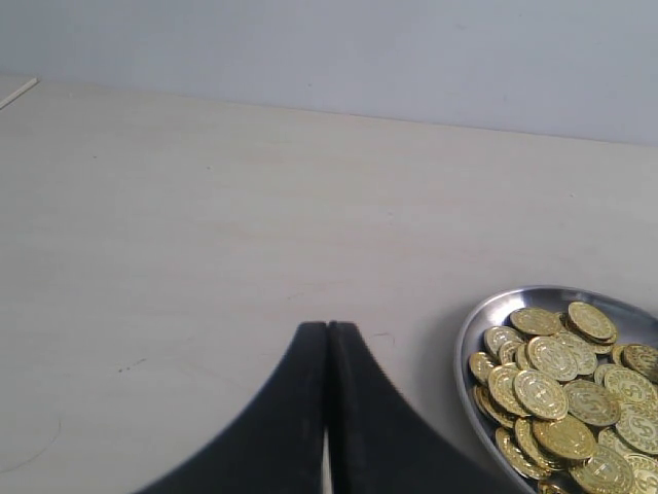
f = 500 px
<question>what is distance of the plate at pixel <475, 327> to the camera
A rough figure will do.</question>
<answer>0.35 m</answer>
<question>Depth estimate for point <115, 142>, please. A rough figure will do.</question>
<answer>0.53 m</answer>
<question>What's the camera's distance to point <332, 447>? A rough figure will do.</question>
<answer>0.10 m</answer>
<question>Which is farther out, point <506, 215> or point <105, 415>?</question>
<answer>point <506, 215></answer>
